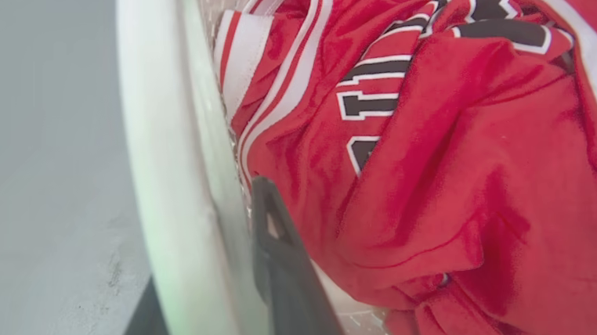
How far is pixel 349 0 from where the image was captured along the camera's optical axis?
0.208m

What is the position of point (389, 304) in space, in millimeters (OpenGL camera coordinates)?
(45, -68, -199)

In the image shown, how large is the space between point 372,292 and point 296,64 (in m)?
0.122

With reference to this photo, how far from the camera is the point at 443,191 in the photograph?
7.07 inches

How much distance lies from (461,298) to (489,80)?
0.103 meters

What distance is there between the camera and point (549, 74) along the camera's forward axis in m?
0.192

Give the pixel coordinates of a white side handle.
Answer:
(153,129)

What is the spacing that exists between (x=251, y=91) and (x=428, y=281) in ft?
0.426

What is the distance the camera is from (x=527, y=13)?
204 millimetres

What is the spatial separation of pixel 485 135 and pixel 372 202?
5.6 centimetres

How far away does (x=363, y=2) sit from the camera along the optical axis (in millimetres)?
204

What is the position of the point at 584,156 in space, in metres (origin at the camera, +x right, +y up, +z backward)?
(0.137, 0.005, -0.201)

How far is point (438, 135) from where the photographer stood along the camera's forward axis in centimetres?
18.6

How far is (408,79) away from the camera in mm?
187

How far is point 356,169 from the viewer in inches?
7.61
